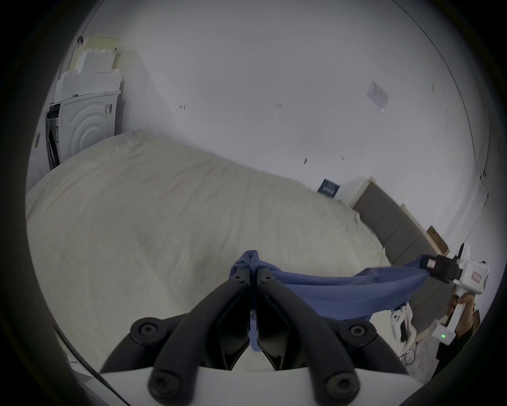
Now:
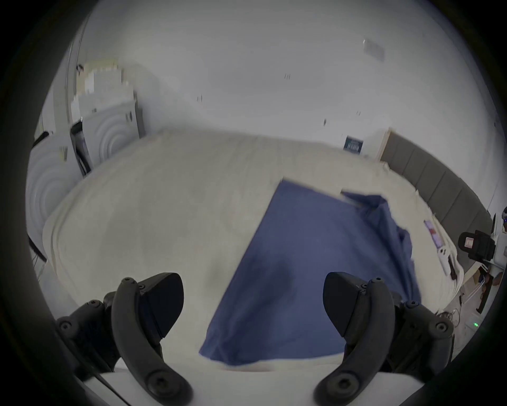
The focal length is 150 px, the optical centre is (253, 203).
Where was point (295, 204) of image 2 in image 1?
hidden
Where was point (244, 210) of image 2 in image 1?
[190, 274]
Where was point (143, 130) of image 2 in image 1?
[120, 127]
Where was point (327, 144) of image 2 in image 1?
[302, 184]
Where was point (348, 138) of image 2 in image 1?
[325, 180]
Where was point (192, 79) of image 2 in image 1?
[180, 84]
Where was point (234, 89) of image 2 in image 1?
[220, 106]
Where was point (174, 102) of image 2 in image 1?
[156, 103]
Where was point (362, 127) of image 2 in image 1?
[343, 172]
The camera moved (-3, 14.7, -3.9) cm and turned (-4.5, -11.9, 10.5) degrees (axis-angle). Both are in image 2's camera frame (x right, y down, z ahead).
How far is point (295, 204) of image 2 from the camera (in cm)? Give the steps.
In image 1: hidden, so can't triangulate
Estimated depth ≈ 41.7 cm
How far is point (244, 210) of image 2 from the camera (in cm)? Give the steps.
In image 1: (190, 274)
Lens distortion: too large to triangulate
Estimated depth ≈ 38.8 cm
